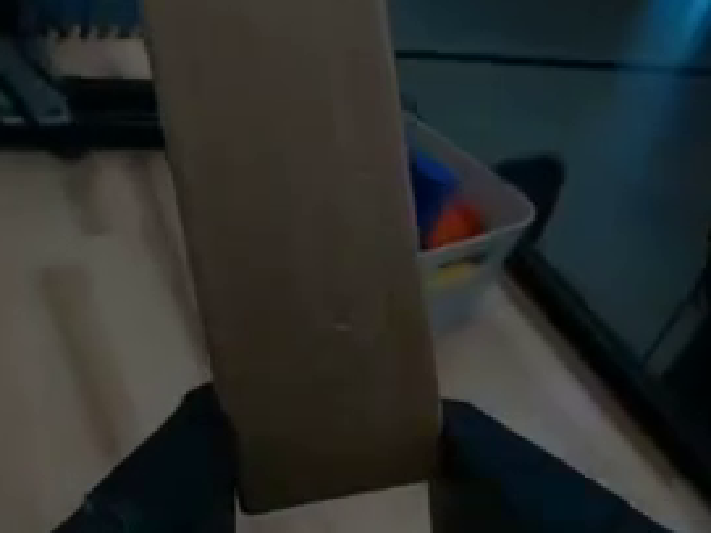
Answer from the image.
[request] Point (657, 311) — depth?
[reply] 236.2 centimetres
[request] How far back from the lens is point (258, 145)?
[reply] 9.4 centimetres
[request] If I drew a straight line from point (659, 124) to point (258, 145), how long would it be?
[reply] 367.4 centimetres
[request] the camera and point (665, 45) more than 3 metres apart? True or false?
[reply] True
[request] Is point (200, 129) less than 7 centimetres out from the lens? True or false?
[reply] False
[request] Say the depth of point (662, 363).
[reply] 196.0 centimetres
